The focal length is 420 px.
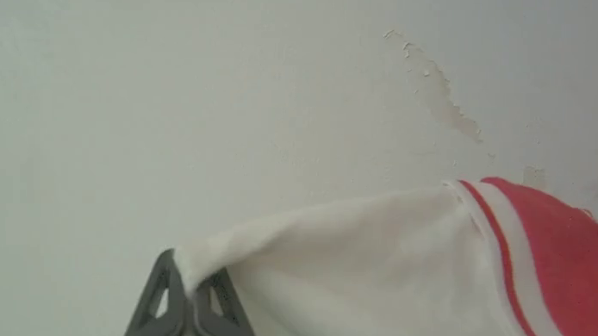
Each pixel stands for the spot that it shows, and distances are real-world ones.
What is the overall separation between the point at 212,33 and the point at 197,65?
0.020 m

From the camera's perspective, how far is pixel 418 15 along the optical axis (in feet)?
0.805

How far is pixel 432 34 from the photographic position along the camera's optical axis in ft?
0.801

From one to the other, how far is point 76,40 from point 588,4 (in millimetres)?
289

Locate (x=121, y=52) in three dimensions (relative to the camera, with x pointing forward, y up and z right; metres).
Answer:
(0.242, 0.069, -0.104)

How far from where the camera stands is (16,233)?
0.749ft

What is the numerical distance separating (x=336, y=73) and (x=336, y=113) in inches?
0.83

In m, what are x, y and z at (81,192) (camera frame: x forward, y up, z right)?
(0.235, -0.014, -0.129)

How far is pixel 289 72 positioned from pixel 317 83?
0.65 inches

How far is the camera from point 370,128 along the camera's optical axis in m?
0.240

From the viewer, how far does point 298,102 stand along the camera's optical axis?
0.794ft

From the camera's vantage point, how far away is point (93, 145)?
0.237 m

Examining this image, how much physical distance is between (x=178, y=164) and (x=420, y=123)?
0.431 feet

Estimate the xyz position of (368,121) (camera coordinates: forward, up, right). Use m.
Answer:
(0.241, 0.024, 0.035)

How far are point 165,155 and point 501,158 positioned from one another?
174 mm

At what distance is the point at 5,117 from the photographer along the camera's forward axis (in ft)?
0.761

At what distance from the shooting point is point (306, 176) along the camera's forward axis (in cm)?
23.8

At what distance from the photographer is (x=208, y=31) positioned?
9.60 inches
